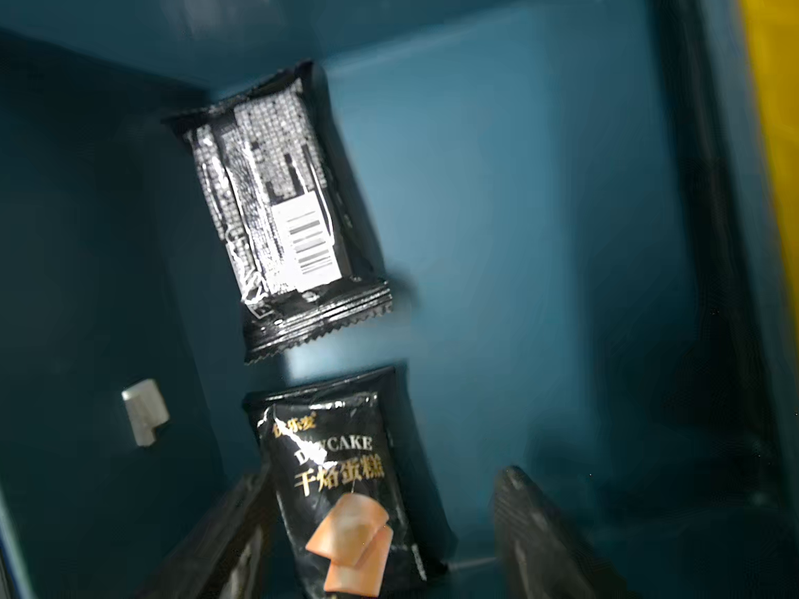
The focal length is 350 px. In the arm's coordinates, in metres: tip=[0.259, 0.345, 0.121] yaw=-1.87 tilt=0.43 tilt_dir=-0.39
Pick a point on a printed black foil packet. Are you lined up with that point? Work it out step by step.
Printed black foil packet: at (353, 494)
Where the gripper would land: (383, 442)
Gap right in the picture ≈ -0.010 m
Gap up in the picture ≈ -0.016 m
Picture right, in the arm's axes = (cos(yaw), sin(yaw)) = (cos(-1.87), sin(-1.87)) = (-0.295, -0.956)
Picture up, in the arm's axes = (-sin(yaw), cos(yaw)) = (0.956, -0.295)
Move = gap right × picture right + gap up × picture up = -0.010 × (-0.295, -0.956) + (-0.016) × (0.956, -0.295) = (-0.012, 0.014) m
New position = tip + move = (0.259, 0.345) + (-0.012, 0.014) = (0.247, 0.359) m
Length of the move = √((-0.012)² + 0.014²) = 0.018 m
Lined up (within 0.02 m)? 0.018 < 0.02, so yes
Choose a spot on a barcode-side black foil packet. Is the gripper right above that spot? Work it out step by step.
Barcode-side black foil packet: at (283, 212)
Where the gripper would land: (383, 442)
Gap right in the picture ≈ -0.034 m
Gap up in the picture ≈ 0.072 m
Picture right, in the arm's axes = (cos(yaw), sin(yaw)) = (cos(-1.87), sin(-1.87)) = (-0.295, -0.956)
Picture up, in the arm's axes = (-sin(yaw), cos(yaw)) = (0.956, -0.295)
Move = gap right × picture right + gap up × picture up = -0.034 × (-0.295, -0.956) + 0.072 × (0.956, -0.295) = (0.079, 0.011) m
New position = tip + move = (0.259, 0.345) + (0.079, 0.011) = (0.338, 0.356) m
Length of the move = √(0.079² + 0.011²) = 0.080 m
Lined up (within 0.02 m)? 0.080 ≥ 0.02, so no
